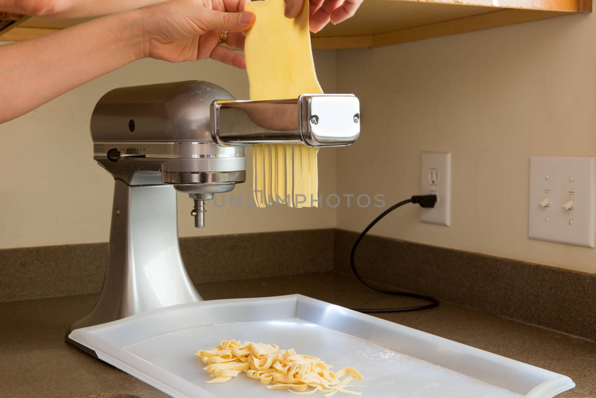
Which is nearer to the camera, would you say: the metal roller attachment seen at column 287, row 120 or the black power cord seen at column 432, row 300? -> the metal roller attachment
So how far is the stand mixer seen at column 186, row 164 from the black power cord seen at column 432, row 300, in m? -> 0.51 m
Quick one: depth of the white outlet cover plate seen at column 436, row 187, in m? -> 1.63 m
Given pixel column 4, row 165 and the stand mixer seen at column 186, row 164, return the one farther from the camera. -> pixel column 4, row 165
depth of pixel column 543, row 171
Answer in m. -> 1.42 m
Estimate the camera's range to pixel column 44, row 92. Answer in m. -> 1.10 m
depth of pixel column 130, row 287
Answer in m. -> 1.36 m
